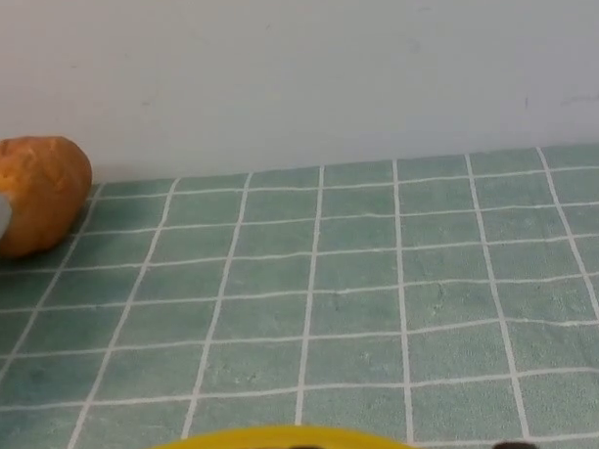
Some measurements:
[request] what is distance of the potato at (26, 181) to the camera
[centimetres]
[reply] The potato at (26, 181) sits about 44.9 cm away.
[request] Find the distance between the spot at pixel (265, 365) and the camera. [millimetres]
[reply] About 374 mm.
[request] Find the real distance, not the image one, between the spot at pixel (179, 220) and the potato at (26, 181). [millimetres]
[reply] It's about 84 mm.
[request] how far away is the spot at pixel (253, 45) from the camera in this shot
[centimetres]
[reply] Approximately 50.0 cm.
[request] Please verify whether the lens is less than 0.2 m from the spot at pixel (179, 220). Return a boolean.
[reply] False
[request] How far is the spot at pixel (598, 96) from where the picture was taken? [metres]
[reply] It's about 0.504 m away.
